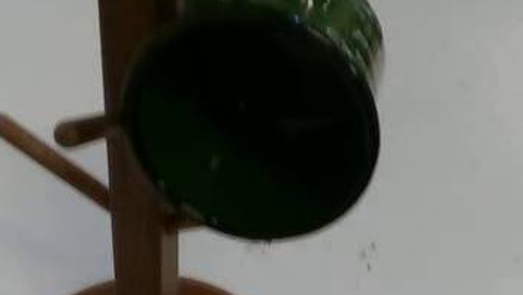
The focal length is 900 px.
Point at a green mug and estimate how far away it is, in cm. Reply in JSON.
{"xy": [251, 119], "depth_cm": 37.5}
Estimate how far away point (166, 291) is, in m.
0.43
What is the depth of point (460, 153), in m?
0.69
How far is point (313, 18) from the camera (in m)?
0.29
